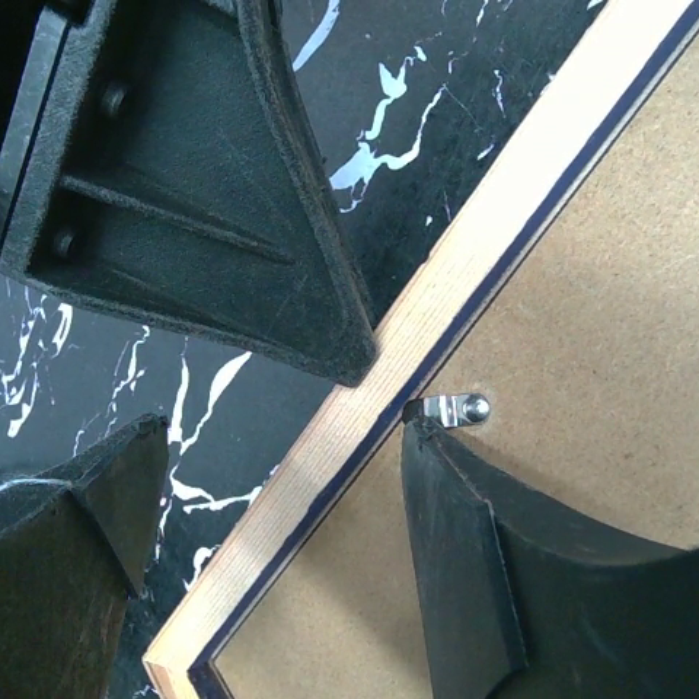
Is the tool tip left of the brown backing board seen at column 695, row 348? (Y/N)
Y
